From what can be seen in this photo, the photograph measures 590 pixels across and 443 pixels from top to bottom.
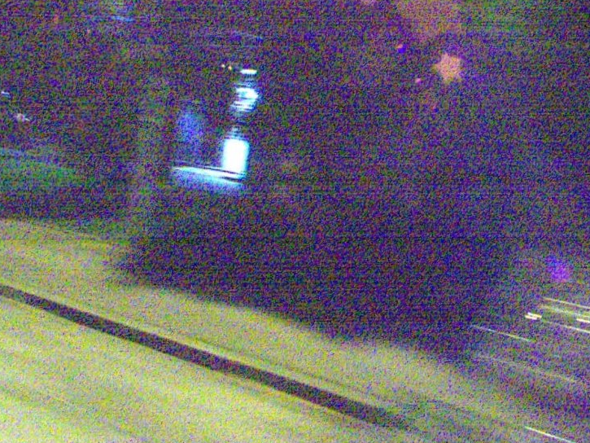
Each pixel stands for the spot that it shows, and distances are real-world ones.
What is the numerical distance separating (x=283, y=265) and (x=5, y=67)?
5297 millimetres

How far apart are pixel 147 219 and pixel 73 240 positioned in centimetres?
94

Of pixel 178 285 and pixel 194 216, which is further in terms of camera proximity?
pixel 194 216

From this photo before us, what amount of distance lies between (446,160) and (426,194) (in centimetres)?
122

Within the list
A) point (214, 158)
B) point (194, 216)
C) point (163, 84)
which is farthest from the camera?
point (214, 158)

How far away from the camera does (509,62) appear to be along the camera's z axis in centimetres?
712

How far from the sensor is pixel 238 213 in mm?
13619

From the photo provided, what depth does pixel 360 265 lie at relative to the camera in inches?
389

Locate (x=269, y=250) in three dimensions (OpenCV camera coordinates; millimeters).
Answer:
(-284, 350, 10639)

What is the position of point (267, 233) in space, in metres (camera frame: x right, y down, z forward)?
(-0.35, 0.16, 11.92)

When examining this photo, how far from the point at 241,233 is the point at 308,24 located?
3593 millimetres

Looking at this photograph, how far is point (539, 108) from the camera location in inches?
279

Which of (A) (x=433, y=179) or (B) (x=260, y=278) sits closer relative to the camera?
(B) (x=260, y=278)

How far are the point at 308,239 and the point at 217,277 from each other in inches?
85.3

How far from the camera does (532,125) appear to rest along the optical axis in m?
7.54

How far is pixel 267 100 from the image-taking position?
9.95m

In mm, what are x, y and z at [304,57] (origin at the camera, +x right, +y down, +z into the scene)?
(125, -1834, 9435)

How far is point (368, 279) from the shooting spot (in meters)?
9.14

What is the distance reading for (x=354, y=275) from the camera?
9278 millimetres

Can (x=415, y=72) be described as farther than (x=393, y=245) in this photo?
No

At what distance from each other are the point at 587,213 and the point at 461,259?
2710mm

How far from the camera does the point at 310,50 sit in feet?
31.0

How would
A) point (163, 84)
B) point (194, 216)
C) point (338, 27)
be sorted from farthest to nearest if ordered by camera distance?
point (194, 216), point (163, 84), point (338, 27)
